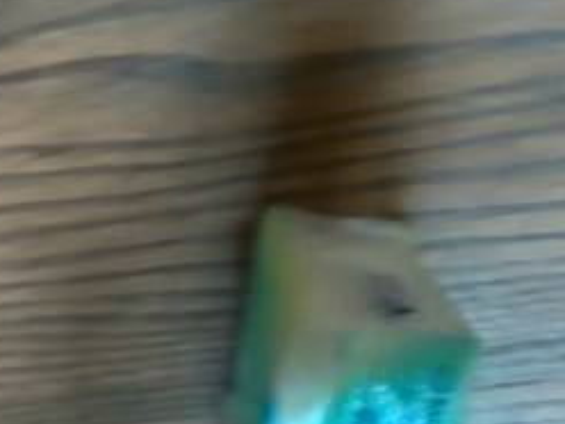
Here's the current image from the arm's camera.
Query: How far are the point at column 281, row 133 and the point at column 162, row 240 from each other? Report lengths in inches. Number only.
Result: 1.3
Query: Please tell me the depth of the point at column 12, row 343 as seen from the camera. Report lengths in inches. Number only.
Result: 6.1
Query: The point at column 19, row 67 to the point at column 94, row 17, how far? Report lengths in inches. Number only.
Result: 0.7
Query: What is the depth value of the point at column 162, row 240? Report lengths in inches. Number only.
Result: 5.7
Query: The point at column 12, row 343 is how far from the point at column 142, row 124? Report lengths in inches. Number only.
Result: 2.3
Query: Tell me how far into the scene the point at column 447, row 224 sits, measured from the camera. Report lengths in inches. Number only.
Result: 5.5
Query: Estimate the distance from the camera to the point at column 142, row 124. Report lengths in inches. Number only.
Result: 5.5
Query: How far from the camera would you say the point at column 19, row 67 is? Report lengths in inches. Number only.
Result: 5.4
